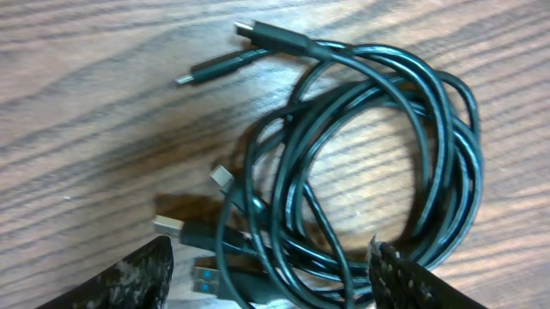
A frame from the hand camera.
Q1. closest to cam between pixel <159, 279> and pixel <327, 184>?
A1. pixel <159, 279>

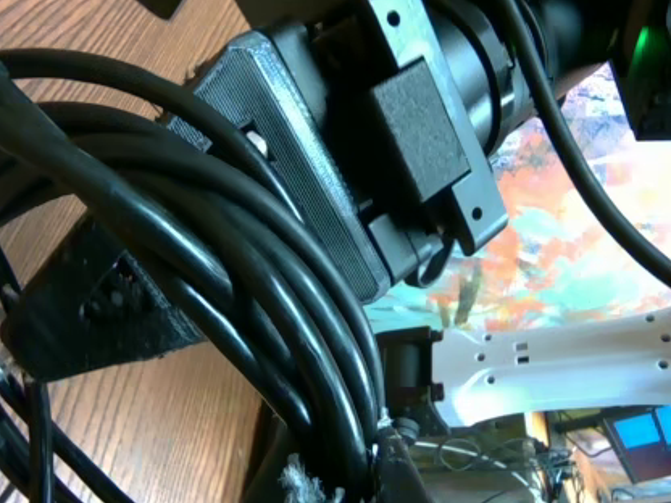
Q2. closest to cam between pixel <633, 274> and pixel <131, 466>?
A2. pixel <131, 466>

